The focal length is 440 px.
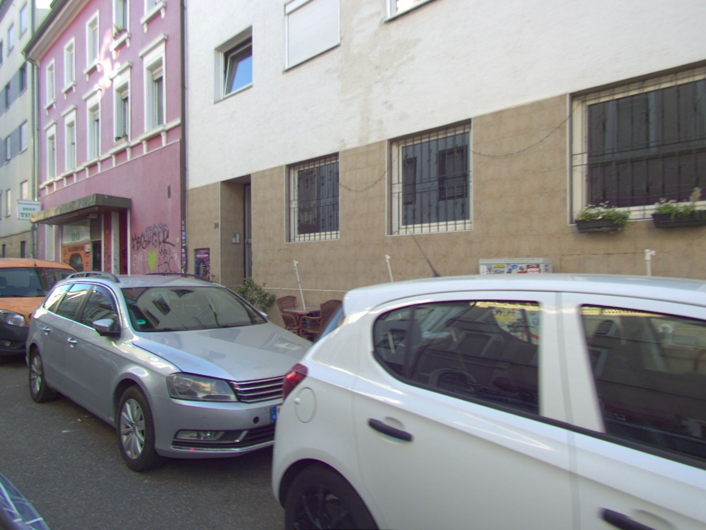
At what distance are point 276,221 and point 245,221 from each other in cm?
194

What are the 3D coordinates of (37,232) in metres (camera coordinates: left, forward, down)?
(14.29, 19.74, -1.40)

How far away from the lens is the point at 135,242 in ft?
41.7

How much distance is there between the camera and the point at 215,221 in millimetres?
9935

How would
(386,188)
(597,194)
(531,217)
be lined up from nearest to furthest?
(597,194)
(531,217)
(386,188)

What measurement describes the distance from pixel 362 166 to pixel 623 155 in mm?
3610

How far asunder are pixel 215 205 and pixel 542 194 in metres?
7.17

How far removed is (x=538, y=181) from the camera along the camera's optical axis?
526 cm

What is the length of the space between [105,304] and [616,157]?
5495 millimetres

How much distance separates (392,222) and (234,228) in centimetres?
468

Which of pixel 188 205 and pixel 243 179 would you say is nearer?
pixel 243 179

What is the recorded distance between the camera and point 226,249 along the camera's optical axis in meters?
9.90

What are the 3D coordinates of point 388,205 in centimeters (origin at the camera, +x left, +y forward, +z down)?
(-55, 679, -89)

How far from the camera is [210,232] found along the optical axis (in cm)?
1005

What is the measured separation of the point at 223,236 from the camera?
9861mm

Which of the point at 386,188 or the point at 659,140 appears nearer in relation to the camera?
the point at 386,188

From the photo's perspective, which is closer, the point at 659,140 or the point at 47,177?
the point at 659,140

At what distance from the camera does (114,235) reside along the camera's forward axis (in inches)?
541

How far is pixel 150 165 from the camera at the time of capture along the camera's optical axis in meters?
12.0

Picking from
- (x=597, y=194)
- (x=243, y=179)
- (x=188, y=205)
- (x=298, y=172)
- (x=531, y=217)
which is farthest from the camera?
(x=188, y=205)

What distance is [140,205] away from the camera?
1246 cm

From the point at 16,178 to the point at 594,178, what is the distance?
2679cm

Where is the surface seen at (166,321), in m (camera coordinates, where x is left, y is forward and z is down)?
(2.53, 5.91, 0.74)
